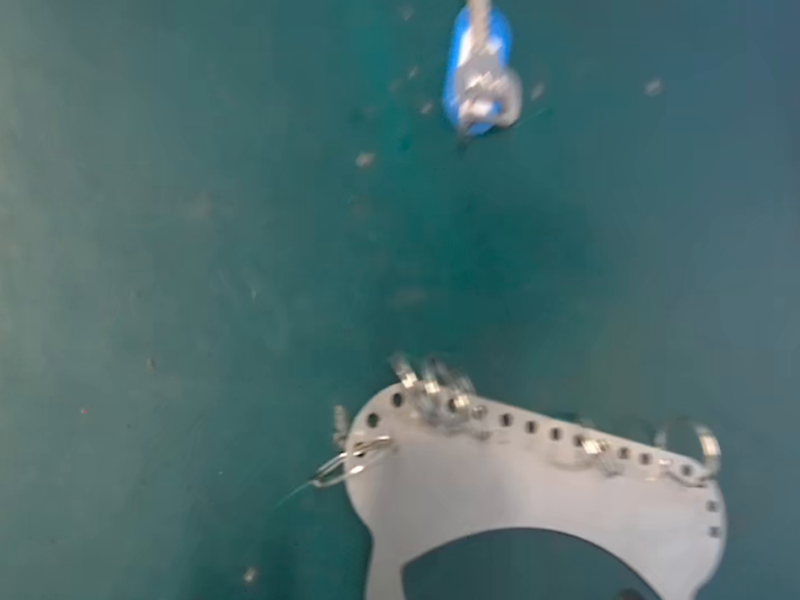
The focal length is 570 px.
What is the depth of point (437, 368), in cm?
18.0
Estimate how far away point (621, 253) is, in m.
0.219
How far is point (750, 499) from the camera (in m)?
0.223
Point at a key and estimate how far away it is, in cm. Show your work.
Location: (479, 68)
Edge pixels: (463, 6), (490, 132)
Span in the image = sqrt((490 - 463)^2 + (132 - 6)^2) = 129 px
Actual span: about 4.6 cm
Depth = focal length * actual span / span in the image = 570 * 4.6 / 129 = 20.3 cm
